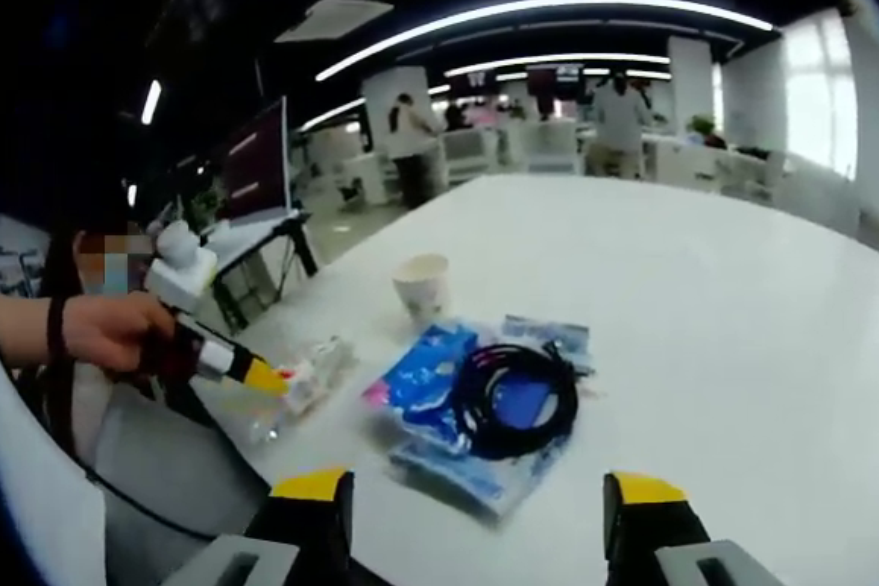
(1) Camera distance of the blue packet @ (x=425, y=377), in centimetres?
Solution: 30.9 cm
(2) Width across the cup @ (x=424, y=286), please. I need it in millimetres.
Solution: 60 mm
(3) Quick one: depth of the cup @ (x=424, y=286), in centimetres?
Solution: 35.4 cm
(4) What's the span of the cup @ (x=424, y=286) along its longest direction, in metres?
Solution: 0.088 m
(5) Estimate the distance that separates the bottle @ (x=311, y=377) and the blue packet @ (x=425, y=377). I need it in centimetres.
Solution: 12.8 cm
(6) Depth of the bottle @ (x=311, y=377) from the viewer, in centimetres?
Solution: 31.4 cm
